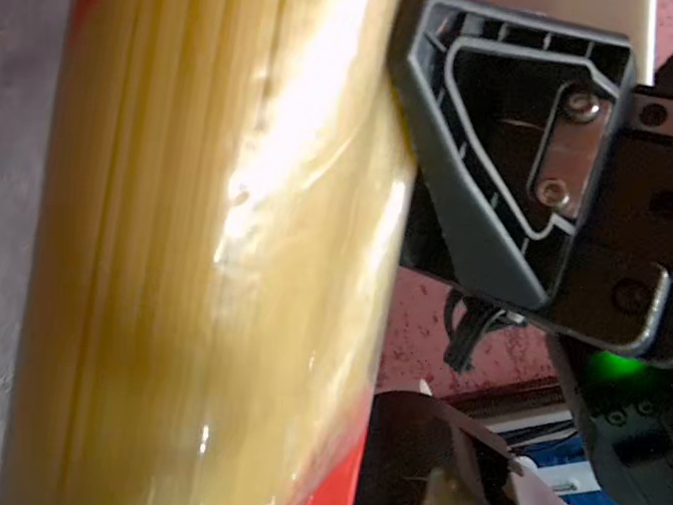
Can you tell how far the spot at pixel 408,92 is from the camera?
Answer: 12.7 centimetres.
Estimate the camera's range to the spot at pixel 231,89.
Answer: 9.5 centimetres.
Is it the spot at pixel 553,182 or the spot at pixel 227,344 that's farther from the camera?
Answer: The spot at pixel 553,182.
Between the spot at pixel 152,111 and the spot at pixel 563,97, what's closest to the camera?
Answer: The spot at pixel 152,111.
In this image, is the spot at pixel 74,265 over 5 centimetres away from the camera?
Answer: Yes.
